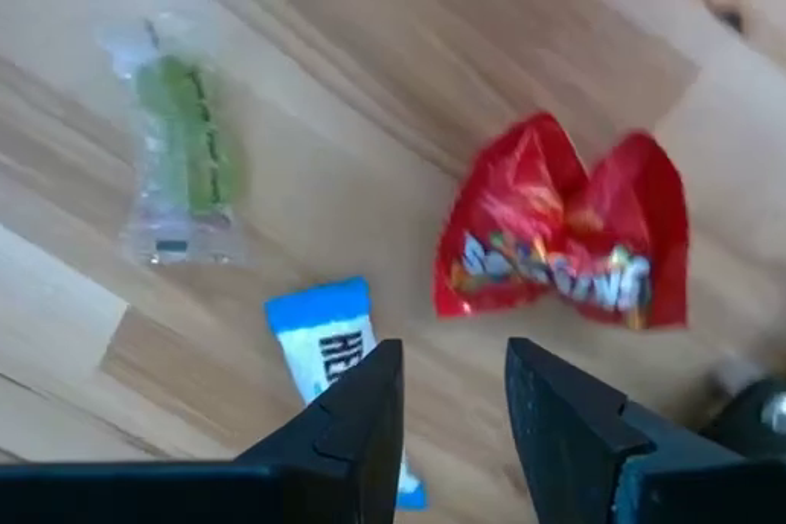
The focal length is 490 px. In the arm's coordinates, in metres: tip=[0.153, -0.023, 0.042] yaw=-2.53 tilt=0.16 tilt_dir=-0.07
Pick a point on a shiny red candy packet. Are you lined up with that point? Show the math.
Shiny red candy packet: at (573, 233)
Spot straight below the gripper: (468, 296)
Gap right in the picture: about 0.029 m
Gap up in the picture: about 0.021 m
Picture right, in the arm's axes = (cos(yaw), sin(yaw)) = (cos(-2.53), sin(-2.53)) = (-0.819, -0.574)
Picture up, in the arm's axes = (-sin(yaw), cos(yaw)) = (0.574, -0.819)
Move = gap right * picture right + gap up * picture up = 0.029 * (-0.819, -0.574) + 0.021 * (0.574, -0.819) = (-0.012, -0.034) m
Goal = tip + move = (0.153, -0.023) + (-0.012, -0.034) = (0.141, -0.057) m
Length of the move = sqrt((-0.012)^2 + (-0.034)^2) = 0.036 m
Lined up (within 0.02 m)? 0.036 >= 0.02, so no
